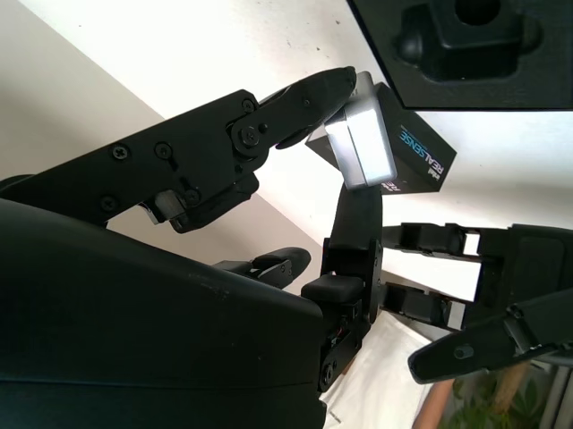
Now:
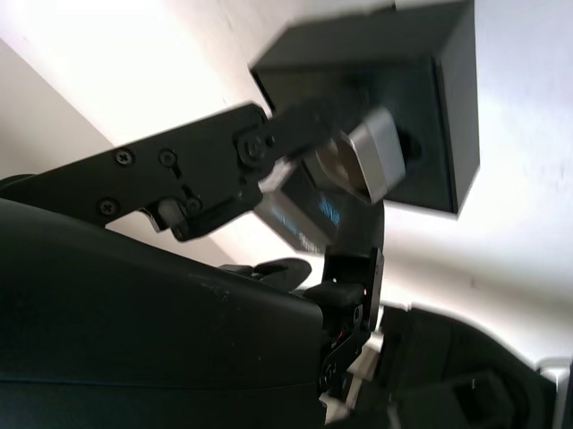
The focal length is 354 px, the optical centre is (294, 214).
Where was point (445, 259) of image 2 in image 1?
[540, 178]
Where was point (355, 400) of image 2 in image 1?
[458, 323]
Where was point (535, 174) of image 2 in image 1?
out of view
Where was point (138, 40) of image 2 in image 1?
out of view
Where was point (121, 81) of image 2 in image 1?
[180, 45]
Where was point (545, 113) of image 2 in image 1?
out of view
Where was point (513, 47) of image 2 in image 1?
out of view
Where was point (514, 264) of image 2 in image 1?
out of view
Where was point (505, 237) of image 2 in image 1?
out of view
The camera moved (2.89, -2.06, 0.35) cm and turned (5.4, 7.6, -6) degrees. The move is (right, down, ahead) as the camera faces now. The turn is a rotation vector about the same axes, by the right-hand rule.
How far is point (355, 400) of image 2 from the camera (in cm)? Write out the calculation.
Match in image 1: (458, 323)
Lens distortion: small
Corrected for the turn = (458, 323) rotated by (-5.4, -7.6, 6) degrees = (395, 368)
Disparity in x = 395 − 355 = 40 px
Pixels from centre = 395 − 294 = 101 px
Depth = (focal length × move right − pixels from centre × move ahead) / disparity = (354 × 2.89 − 101 × 0.35) / 40 = (1023.06 − 35.35) / 40 = 987.71 / 40 = 24.7 cm
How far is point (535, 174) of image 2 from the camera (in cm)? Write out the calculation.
Match in image 1: out of view, so can't triangulate
Depth by eye ≈ 17.0 cm
